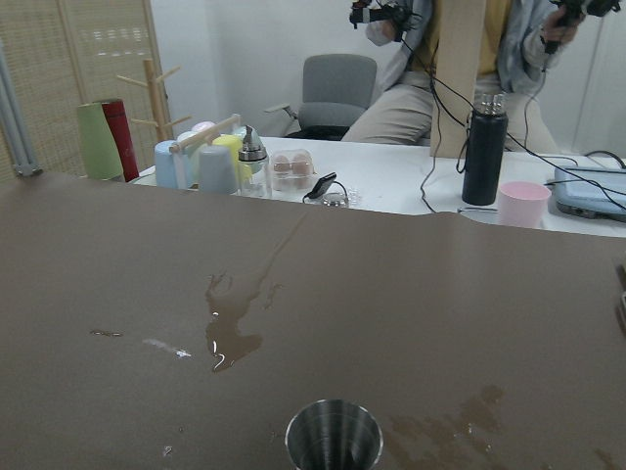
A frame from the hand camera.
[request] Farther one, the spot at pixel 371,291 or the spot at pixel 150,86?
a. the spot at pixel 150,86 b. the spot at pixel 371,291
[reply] a.
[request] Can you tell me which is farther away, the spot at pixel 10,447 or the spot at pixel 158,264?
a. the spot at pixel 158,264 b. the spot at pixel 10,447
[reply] a.
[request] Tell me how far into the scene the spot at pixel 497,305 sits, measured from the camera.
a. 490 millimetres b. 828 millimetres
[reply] a.
